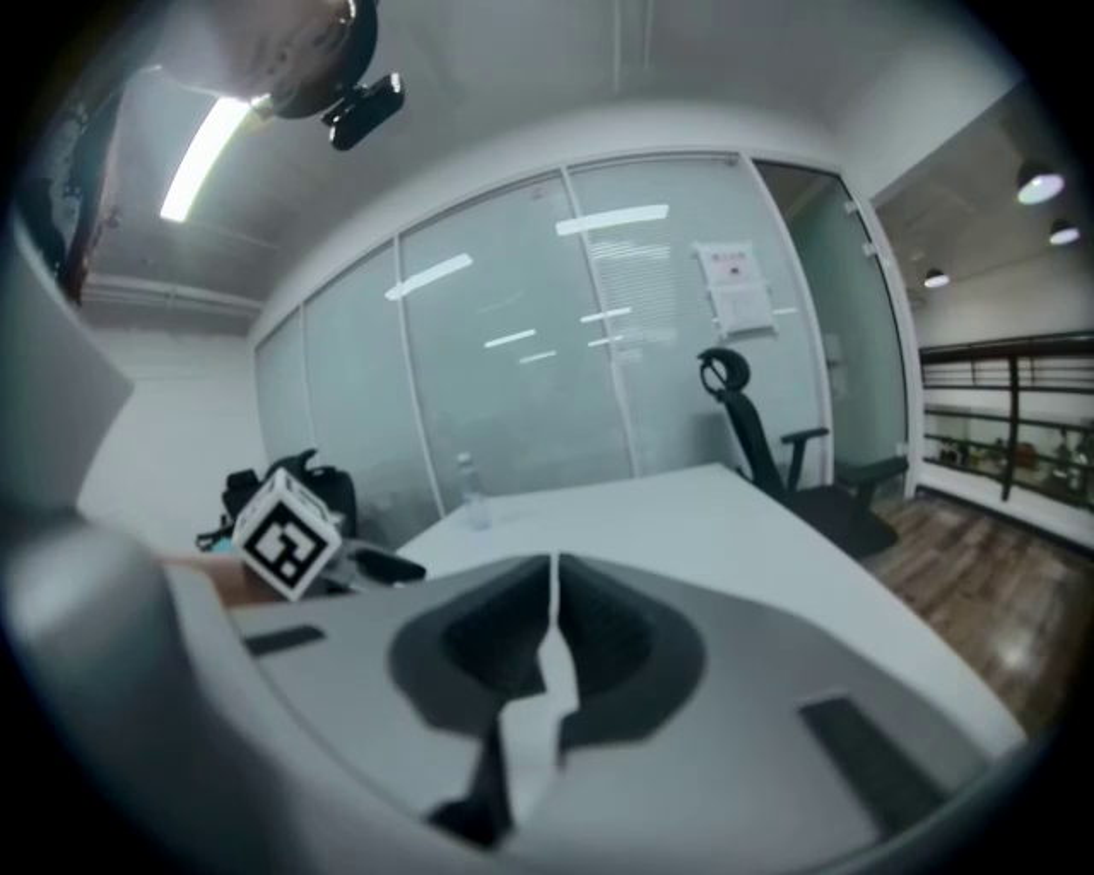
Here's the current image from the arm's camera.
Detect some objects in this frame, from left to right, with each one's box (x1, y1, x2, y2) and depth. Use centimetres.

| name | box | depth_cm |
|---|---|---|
| clear plastic bottle | [456, 453, 491, 530] | 71.5 |
| white paper sign | [694, 241, 764, 287] | 97.0 |
| white paper sign | [709, 282, 774, 335] | 98.9 |

